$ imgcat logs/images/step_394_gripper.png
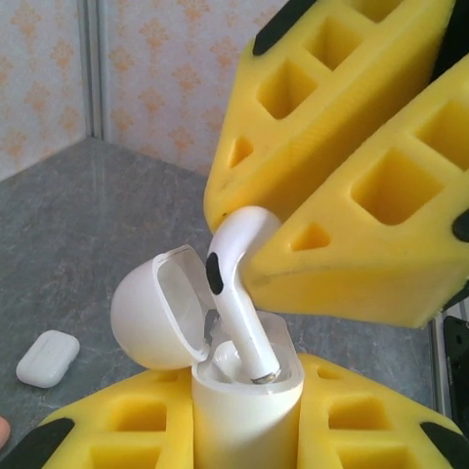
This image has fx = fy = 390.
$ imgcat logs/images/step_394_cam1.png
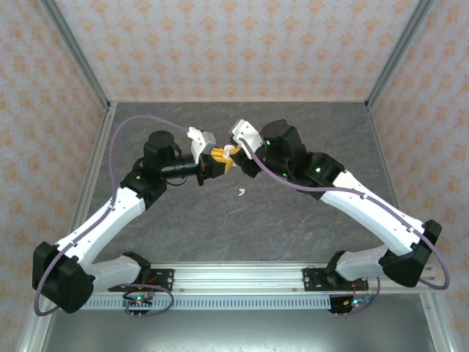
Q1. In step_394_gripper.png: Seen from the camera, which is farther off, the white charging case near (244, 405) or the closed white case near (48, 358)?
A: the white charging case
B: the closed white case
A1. B

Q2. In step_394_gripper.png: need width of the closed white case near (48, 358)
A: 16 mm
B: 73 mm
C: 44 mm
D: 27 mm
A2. C

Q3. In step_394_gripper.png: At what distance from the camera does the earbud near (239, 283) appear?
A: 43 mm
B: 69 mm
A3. B

